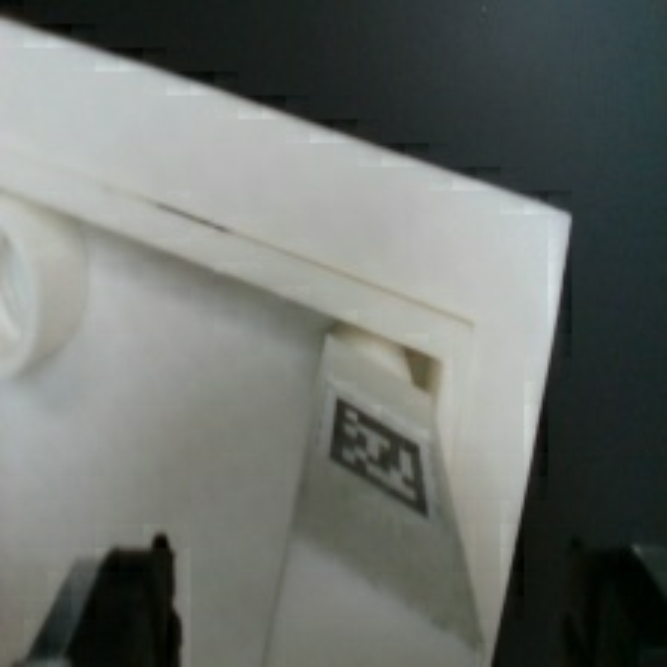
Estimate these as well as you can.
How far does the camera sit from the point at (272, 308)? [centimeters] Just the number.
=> 15.8
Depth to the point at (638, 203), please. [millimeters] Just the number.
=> 147
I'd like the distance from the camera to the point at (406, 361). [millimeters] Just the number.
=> 136
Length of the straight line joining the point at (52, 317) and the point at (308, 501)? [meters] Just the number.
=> 0.111
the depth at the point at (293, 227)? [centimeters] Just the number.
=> 12.9
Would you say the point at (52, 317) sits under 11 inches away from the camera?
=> Yes.
